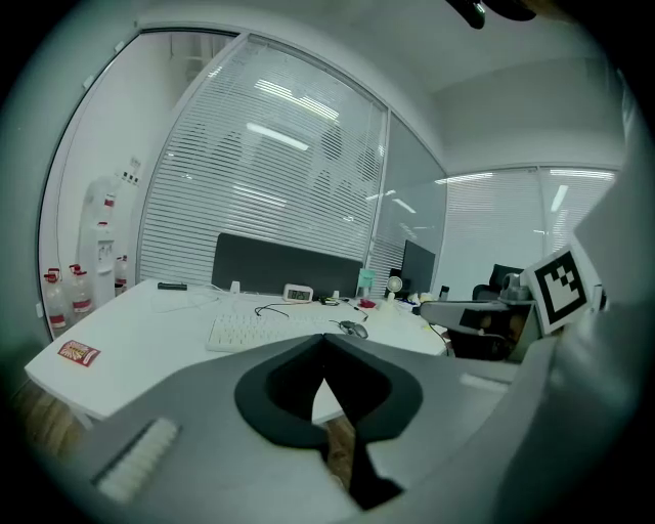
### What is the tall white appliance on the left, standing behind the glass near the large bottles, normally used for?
It is normally used for dispensing drinking water.

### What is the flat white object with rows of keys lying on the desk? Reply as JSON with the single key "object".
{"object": "keyboard"}

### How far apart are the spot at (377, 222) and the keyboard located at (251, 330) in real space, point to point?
953 mm

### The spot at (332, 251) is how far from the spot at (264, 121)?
809 mm

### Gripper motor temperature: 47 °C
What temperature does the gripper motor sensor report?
47 °C

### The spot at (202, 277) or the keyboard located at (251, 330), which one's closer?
the keyboard located at (251, 330)

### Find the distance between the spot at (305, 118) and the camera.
705 mm

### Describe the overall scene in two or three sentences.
This is a wide-angle view of an office with a white desk holding a monitor, input devices and various small items. Behind the desk are glass partitions with horizontal blinds, and a dark office chair is visible on the right. Part of a grey and black gripper fills the foreground.

